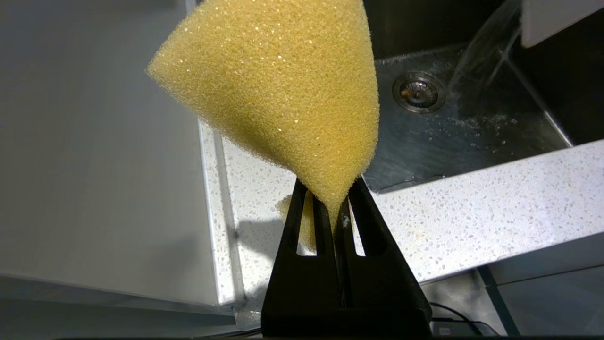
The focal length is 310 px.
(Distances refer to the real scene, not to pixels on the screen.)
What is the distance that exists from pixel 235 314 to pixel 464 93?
66.1 cm

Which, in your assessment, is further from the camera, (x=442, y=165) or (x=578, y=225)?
(x=442, y=165)

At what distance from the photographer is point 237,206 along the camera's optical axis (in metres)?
0.37

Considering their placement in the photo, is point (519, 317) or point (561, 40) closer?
point (561, 40)

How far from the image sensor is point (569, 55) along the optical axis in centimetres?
57.3

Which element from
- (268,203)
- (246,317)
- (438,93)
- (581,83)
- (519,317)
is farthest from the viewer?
(519,317)

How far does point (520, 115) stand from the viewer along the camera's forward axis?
0.65 m

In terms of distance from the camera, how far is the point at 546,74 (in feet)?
2.05

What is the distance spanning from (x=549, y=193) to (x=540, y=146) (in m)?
0.34

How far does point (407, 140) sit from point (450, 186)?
309 millimetres

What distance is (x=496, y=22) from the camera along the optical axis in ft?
2.33

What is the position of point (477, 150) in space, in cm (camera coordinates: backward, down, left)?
(-62.3, -4.6, -35.6)

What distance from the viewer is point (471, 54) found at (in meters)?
0.73

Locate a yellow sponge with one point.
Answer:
(283,94)

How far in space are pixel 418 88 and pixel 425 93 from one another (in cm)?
2.1

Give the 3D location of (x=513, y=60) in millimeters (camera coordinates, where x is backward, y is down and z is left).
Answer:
(-692, -256, -478)

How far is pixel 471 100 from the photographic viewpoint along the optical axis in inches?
26.76

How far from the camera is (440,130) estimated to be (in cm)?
65.4
